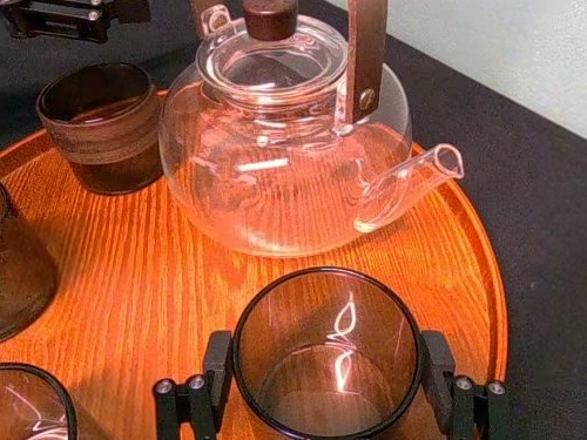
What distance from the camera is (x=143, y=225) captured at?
28.7cm

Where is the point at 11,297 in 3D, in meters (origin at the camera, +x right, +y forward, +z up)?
(-0.138, 0.230, -0.038)

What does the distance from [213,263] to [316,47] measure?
130 mm

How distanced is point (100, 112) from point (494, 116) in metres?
0.290

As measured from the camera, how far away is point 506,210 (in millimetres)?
281

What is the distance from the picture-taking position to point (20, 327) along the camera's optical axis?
9.46 inches

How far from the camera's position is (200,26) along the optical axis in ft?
0.858

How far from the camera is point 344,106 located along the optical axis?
0.202 metres

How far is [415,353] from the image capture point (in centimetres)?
16.9

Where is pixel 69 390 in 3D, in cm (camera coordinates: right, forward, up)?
(-10.4, 21.9, -7.9)

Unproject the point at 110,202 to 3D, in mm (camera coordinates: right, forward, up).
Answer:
(-118, 304, 12)

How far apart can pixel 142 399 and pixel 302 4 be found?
0.449 m

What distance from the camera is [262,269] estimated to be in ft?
0.849

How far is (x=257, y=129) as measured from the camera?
8.62 inches

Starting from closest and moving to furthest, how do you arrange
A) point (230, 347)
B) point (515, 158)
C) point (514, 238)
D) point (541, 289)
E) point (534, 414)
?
point (230, 347), point (534, 414), point (541, 289), point (514, 238), point (515, 158)

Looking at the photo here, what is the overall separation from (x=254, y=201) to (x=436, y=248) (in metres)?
0.108

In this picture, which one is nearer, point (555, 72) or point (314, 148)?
point (314, 148)

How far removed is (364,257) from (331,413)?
0.095 metres

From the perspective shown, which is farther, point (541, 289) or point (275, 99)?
point (541, 289)

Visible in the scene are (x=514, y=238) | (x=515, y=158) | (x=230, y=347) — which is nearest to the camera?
(x=230, y=347)

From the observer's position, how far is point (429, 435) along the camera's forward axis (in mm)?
183

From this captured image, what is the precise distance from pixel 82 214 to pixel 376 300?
0.205 m

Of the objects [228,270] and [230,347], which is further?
[228,270]
